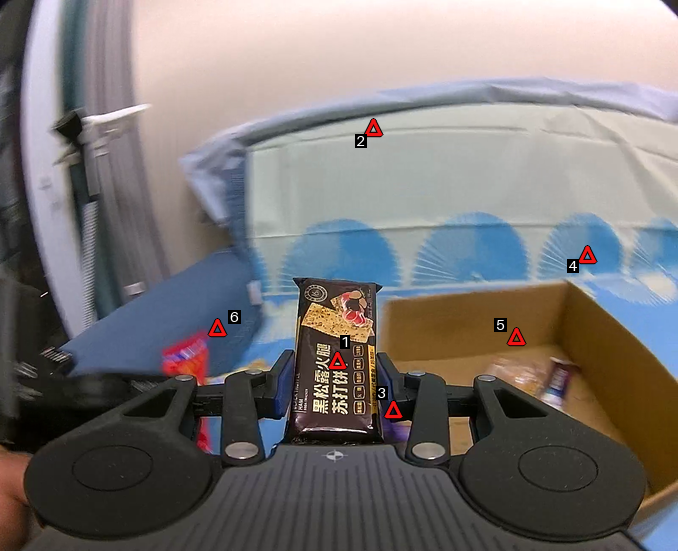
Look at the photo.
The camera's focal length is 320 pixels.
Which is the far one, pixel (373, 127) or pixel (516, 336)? pixel (373, 127)
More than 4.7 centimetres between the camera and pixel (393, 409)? yes
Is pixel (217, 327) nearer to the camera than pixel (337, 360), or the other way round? pixel (337, 360)
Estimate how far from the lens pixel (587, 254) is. 58.4 centimetres
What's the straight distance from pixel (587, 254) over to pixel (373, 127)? 59.7 centimetres
